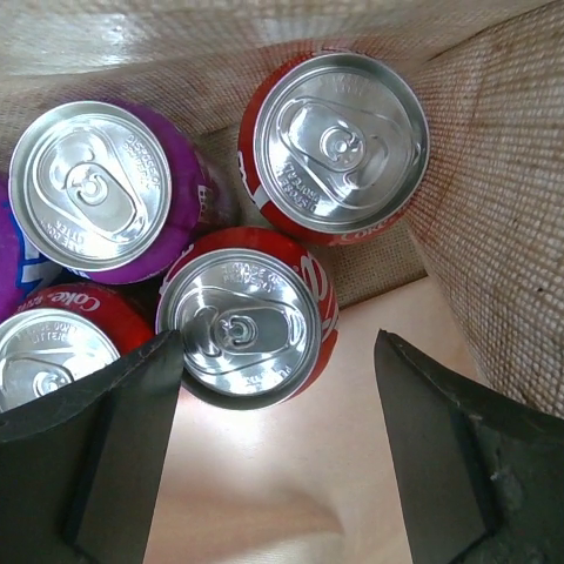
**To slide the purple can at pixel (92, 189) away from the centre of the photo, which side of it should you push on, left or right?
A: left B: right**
B

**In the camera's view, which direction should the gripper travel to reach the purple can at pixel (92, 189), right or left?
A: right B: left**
B

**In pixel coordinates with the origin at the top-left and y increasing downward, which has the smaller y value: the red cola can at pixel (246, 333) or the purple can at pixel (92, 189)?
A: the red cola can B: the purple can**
B

